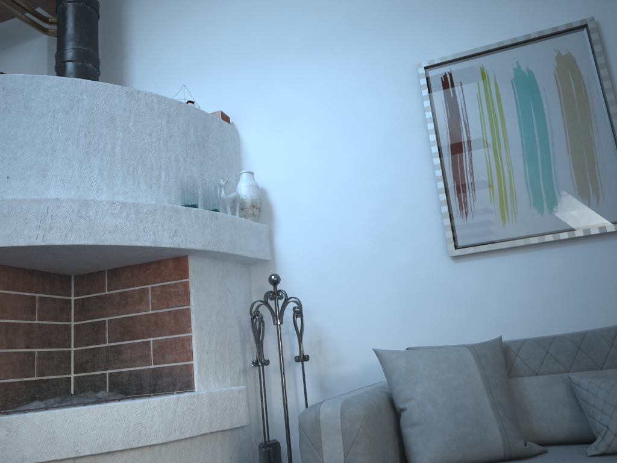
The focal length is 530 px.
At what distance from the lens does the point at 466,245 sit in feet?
9.58

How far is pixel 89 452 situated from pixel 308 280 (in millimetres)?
1482

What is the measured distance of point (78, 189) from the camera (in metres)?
2.66

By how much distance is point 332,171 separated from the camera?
3.31 m

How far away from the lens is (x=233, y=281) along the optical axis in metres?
3.15

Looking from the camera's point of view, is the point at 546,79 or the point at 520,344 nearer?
the point at 520,344

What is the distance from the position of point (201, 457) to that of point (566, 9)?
10.2ft

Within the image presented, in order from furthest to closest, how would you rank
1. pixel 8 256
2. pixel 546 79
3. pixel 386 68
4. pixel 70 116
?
pixel 386 68, pixel 546 79, pixel 70 116, pixel 8 256

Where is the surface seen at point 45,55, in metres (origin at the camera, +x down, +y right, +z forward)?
(-1.35, -2.02, 4.10)

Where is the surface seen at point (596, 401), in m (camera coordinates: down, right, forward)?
(0.60, 1.02, 1.89)

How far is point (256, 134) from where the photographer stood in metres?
3.55

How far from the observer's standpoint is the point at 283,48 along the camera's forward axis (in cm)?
360

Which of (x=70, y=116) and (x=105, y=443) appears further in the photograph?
(x=70, y=116)

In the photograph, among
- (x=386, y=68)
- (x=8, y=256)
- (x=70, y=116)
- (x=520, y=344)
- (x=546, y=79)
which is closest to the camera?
(x=520, y=344)

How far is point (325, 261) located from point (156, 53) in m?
2.09

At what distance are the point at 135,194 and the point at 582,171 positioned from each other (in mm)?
2341

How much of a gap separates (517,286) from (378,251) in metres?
0.77

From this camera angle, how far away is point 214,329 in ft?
9.60

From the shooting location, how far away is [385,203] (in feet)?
10.4

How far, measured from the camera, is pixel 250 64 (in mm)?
3665

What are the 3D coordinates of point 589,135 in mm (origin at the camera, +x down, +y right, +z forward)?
(-503, 1481, 2816)

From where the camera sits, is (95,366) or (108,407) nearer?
(108,407)

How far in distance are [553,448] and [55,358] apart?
2.46m
